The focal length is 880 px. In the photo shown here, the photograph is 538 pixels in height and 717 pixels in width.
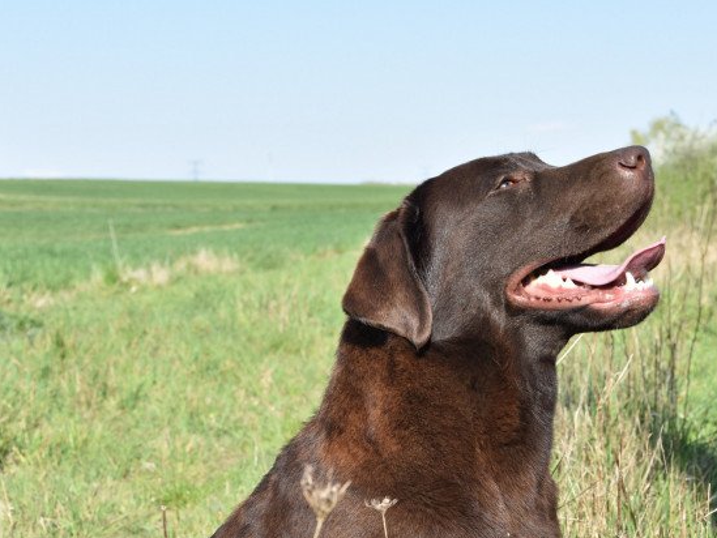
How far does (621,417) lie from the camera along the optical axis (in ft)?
13.0

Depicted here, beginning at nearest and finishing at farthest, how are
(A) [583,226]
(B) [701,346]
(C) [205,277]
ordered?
(A) [583,226]
(B) [701,346]
(C) [205,277]

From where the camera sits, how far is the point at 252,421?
21.8ft

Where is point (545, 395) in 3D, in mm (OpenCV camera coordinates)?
(619, 418, 2879)

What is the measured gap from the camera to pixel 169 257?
20482 millimetres

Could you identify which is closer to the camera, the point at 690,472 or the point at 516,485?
the point at 516,485

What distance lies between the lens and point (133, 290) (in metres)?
15.1

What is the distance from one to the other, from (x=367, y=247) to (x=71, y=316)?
8.36m

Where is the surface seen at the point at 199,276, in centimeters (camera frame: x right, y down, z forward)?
(-299, 14, 1684)

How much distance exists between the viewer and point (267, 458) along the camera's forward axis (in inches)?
225

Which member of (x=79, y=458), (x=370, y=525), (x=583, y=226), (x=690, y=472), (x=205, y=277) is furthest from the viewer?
(x=205, y=277)

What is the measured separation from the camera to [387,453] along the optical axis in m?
2.53

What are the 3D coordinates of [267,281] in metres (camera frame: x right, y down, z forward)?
(-1.46, 0.20, 14.22)

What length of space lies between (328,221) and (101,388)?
3888 cm

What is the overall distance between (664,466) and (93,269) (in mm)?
15275

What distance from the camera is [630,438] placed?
11.6ft

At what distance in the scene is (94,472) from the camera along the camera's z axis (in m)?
5.52

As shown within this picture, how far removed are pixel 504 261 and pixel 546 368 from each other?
15.1 inches

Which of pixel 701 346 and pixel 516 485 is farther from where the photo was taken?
pixel 701 346

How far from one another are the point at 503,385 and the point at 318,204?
72292mm

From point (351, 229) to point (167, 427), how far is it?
2858 centimetres

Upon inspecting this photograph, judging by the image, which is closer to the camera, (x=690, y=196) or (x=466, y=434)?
(x=466, y=434)

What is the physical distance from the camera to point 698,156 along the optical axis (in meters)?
13.5
